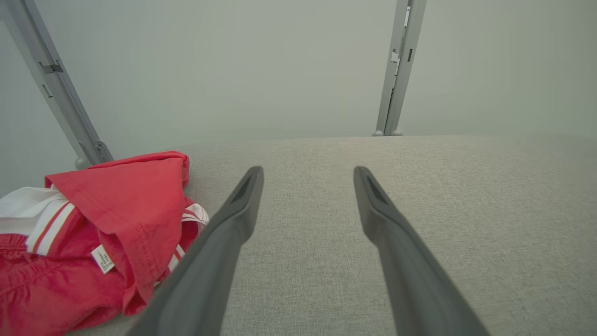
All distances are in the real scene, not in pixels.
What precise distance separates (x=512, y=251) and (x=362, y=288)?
0.175 metres

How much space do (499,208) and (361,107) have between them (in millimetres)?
517

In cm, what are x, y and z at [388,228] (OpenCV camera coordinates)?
(2.9, 2.2, 7.4)

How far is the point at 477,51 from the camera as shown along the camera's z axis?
2.129 feet

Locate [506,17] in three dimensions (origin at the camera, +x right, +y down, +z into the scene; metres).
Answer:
(0.578, -0.398, 0.599)

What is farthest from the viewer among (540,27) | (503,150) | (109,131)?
(109,131)

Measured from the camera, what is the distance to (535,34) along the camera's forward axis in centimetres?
61.9

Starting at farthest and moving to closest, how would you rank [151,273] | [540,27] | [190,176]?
[540,27]
[190,176]
[151,273]

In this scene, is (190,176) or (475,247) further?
(190,176)

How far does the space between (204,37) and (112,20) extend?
0.246m

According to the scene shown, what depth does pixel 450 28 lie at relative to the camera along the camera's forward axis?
621 mm

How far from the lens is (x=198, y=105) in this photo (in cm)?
73.0

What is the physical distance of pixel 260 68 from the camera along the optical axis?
2.209ft

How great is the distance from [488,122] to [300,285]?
0.893 metres

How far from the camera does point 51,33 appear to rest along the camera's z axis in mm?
595

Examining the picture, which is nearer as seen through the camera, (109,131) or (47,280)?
(47,280)

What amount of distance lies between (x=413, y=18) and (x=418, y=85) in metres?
0.192

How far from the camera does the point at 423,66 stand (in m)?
0.678

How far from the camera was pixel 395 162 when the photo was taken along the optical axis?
1.260ft

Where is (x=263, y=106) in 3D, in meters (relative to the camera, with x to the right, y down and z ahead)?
(-0.111, -0.176, 0.735)

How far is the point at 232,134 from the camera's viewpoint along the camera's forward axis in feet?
2.587

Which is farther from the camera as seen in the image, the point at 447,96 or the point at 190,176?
the point at 447,96

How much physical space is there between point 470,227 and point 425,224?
52 millimetres
